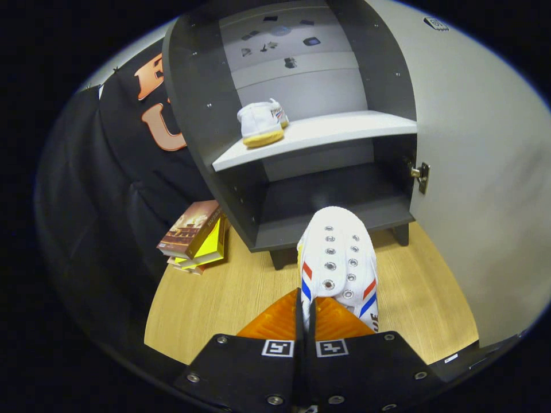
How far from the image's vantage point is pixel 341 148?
0.50 m

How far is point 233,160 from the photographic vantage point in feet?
0.90

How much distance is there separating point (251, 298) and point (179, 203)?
570 mm

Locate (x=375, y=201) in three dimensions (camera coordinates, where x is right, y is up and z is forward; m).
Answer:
(0.217, 0.014, 0.372)

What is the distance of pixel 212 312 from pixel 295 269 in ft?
0.86

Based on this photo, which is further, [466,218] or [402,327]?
[402,327]

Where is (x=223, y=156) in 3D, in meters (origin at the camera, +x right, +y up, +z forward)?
(-0.090, 0.096, 0.300)

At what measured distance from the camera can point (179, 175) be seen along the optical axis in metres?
0.68

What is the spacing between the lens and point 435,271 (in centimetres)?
27.6

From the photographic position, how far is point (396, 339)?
0.05 meters

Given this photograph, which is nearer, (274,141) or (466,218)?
(466,218)

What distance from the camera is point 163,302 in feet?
1.53

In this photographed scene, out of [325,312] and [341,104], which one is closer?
[325,312]

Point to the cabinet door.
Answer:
(485, 171)

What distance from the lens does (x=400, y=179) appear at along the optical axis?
0.35m

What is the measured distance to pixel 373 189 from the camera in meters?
0.41

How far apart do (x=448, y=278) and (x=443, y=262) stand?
0.05 metres

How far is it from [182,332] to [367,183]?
69.0cm
